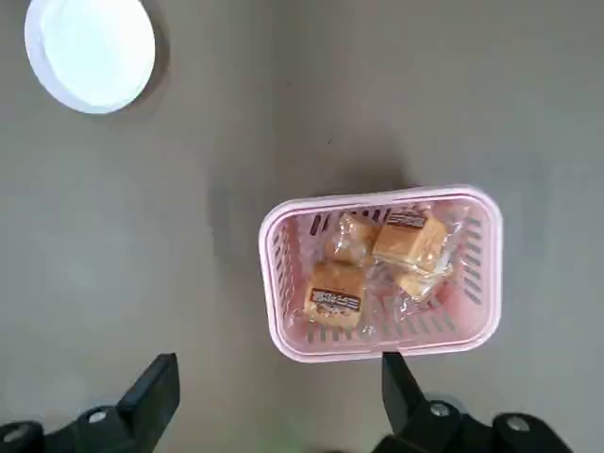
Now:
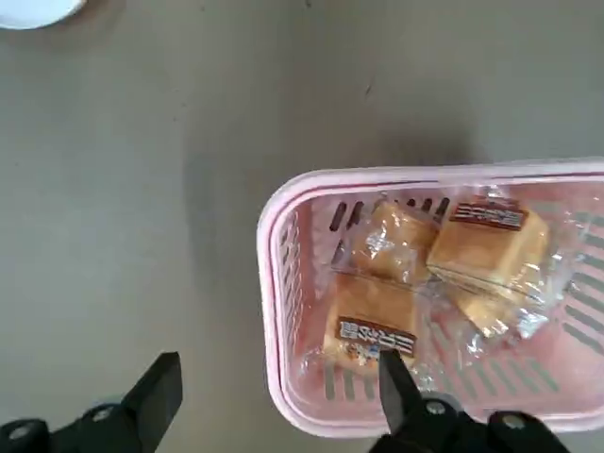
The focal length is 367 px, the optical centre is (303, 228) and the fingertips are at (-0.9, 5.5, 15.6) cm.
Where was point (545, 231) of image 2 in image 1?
[440, 229]
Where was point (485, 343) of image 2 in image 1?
[415, 304]
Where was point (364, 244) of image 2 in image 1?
[331, 243]
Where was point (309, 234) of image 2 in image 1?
[296, 237]
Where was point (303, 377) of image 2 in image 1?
[292, 327]
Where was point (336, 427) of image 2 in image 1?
[313, 356]
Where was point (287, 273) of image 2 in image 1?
[279, 263]
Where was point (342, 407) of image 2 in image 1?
[317, 345]
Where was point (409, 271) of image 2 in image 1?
[362, 258]
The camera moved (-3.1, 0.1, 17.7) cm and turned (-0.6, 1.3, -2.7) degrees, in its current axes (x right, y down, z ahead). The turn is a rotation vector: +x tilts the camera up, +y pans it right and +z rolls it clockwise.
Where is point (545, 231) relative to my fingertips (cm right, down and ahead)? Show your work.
Match in image 1: (440, 229)
Lens distortion: small
With the camera's turn undone = (440, 229) rotated by (0.6, -1.3, 2.7) degrees = (430, 231)
Parallax in x = 430 - 545 = -115 px
Pixels from centre = 430 - 303 = 127 px
Depth = (focal length * move right - pixels from centre * move ahead) / parallax = (367 * (-3.1) - 127 * 17.7) / (-115) = (-1137.7 - 2247.9) / (-115) = -3385.6 / (-115) = 29.4 cm
Right of the camera: about 19.7 cm
Down from the camera: about 0.3 cm
From the fingertips = (right, down, depth) - fingertips = (19.7, 0.3, 29.4) - (-0.9, 5.5, 15.6) = (20.6, -5.2, 13.8) cm
Would closing now pinch that exact spot? no
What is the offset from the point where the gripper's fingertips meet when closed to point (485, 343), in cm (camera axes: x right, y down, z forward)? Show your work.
Match in image 1: (415, 304)
Lens distortion: small
With the camera's turn undone = (415, 304) rotated by (0.6, -1.3, 2.7) degrees = (402, 304)
Parallax in x = 402 - 485 = -83 px
Pixels from centre = 402 - 303 = 99 px
Depth = (focal length * move right - pixels from centre * move ahead) / parallax = (367 * (-3.1) - 99 * 17.7) / (-83) = (-1137.7 - 1752.3) / (-83) = -2890 / (-83) = 34.8 cm
Right of the camera: about 17.5 cm
Down from the camera: about 11.0 cm
From the fingertips = (right, down, depth) - fingertips = (17.5, 11.0, 34.8) - (-0.9, 5.5, 15.6) = (18.4, 5.5, 19.2) cm
Would closing now pinch that exact spot? no
